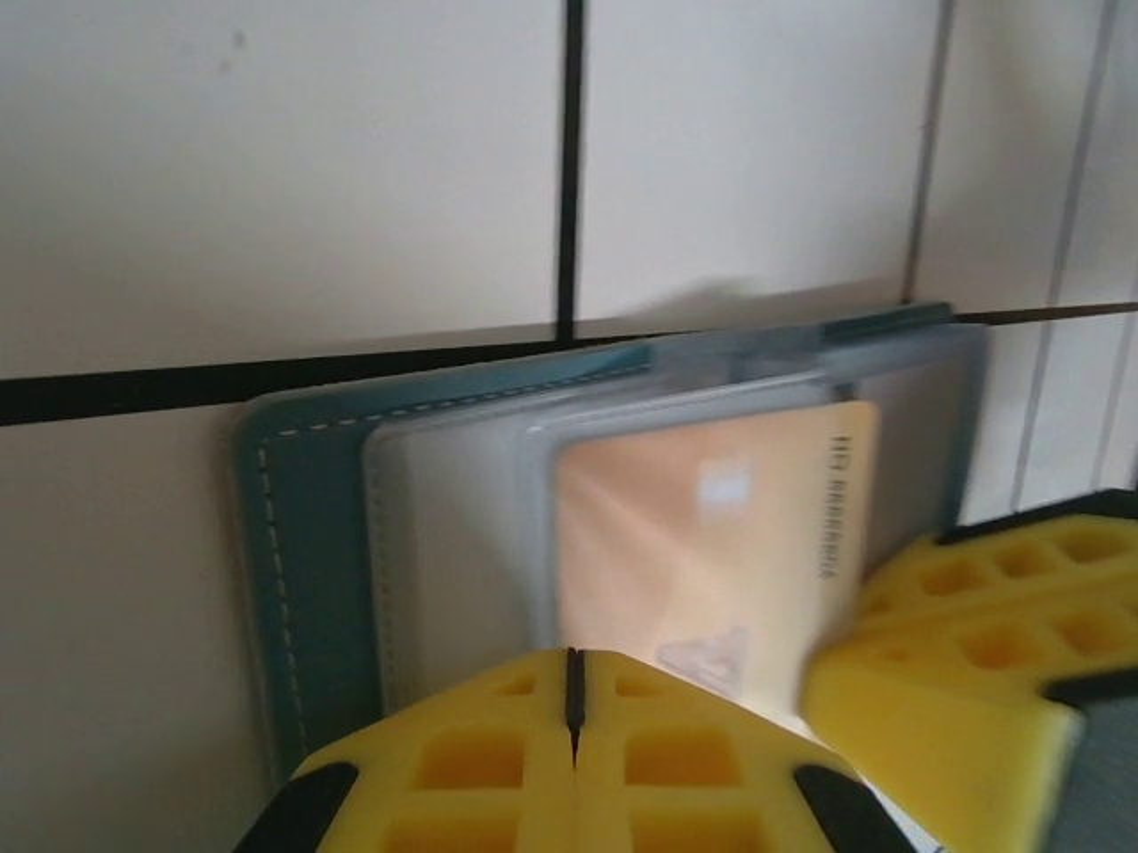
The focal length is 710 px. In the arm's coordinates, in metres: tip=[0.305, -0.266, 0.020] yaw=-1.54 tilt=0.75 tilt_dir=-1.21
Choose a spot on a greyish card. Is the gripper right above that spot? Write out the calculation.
Greyish card: pixel (454, 534)
Going straight down, the gripper lands at: (517, 647)
Error right in the picture ≈ -0.013 m
Error up in the picture ≈ 0.022 m
Picture right, in the arm's axes = (cos(yaw), sin(yaw)) = (cos(-1.54), sin(-1.54)) = (0.031, -1.000)
Picture up, in the arm's axes = (-sin(yaw), cos(yaw)) = (1.000, 0.031)
Move = error right × picture right + error up × picture up = -0.013 × (0.031, -1.000) + 0.022 × (1.000, 0.031) = (0.022, 0.014) m
Goal = tip + move = (0.305, -0.266) + (0.022, 0.014) = (0.327, -0.252) m
Length of the move = √(0.022² + 0.014²) = 0.026 m
Lined up (within 0.02 m)? 0.026 ≥ 0.02, so no
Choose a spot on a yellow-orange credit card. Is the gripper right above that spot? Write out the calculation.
Yellow-orange credit card: pixel (710, 534)
Going straight down, the gripper lands at: (517, 647)
Error right in the picture ≈ 0.023 m
Error up in the picture ≈ 0.017 m
Picture right, in the arm's axes = (cos(yaw), sin(yaw)) = (cos(-1.54), sin(-1.54)) = (0.031, -1.000)
Picture up, in the arm's axes = (-sin(yaw), cos(yaw)) = (1.000, 0.031)
Move = error right × picture right + error up × picture up = 0.023 × (0.031, -1.000) + 0.017 × (1.000, 0.031) = (0.018, -0.022) m
Goal = tip + move = (0.305, -0.266) + (0.018, -0.022) = (0.323, -0.288) m
Length of the move = √(0.018² + (-0.022)²) = 0.028 m
Lined up (within 0.02 m)? 0.028 ≥ 0.02, so no
